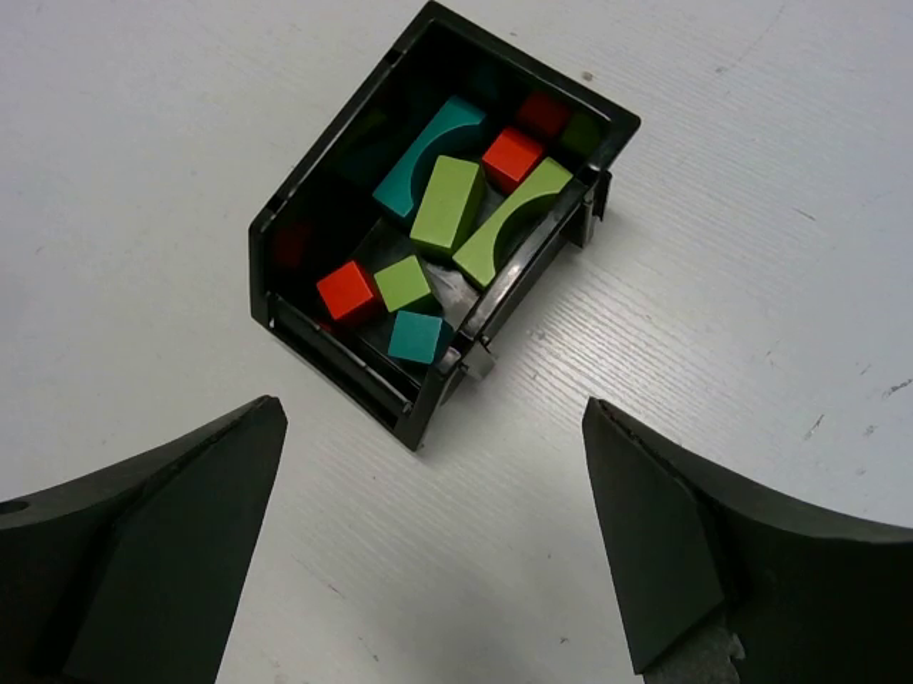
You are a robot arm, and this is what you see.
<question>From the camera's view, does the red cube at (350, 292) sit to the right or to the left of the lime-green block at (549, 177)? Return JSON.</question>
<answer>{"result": "left"}</answer>
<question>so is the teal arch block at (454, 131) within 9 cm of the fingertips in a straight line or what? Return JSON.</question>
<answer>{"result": false}</answer>
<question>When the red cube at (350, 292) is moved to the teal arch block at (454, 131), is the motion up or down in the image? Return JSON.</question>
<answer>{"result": "up"}</answer>
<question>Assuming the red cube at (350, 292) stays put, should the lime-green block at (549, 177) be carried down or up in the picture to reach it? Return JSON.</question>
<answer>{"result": "down"}</answer>
